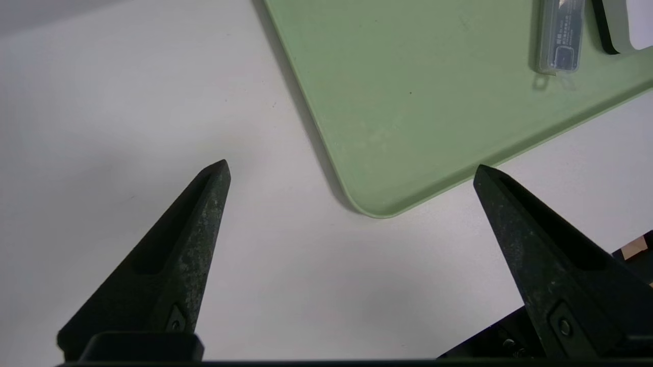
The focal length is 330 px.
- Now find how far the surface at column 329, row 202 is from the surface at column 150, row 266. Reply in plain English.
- Somewhere around 0.195 meters.
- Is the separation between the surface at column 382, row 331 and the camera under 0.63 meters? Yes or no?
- Yes.
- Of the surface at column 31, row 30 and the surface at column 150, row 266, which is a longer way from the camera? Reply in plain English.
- It would be the surface at column 31, row 30.
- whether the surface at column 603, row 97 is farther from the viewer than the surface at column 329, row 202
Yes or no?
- Yes.
